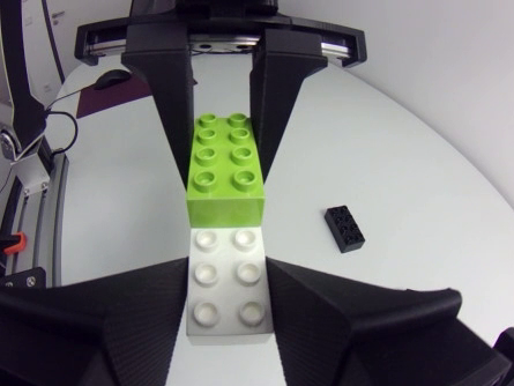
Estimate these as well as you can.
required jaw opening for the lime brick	3.1 centimetres
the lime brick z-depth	10.4 centimetres
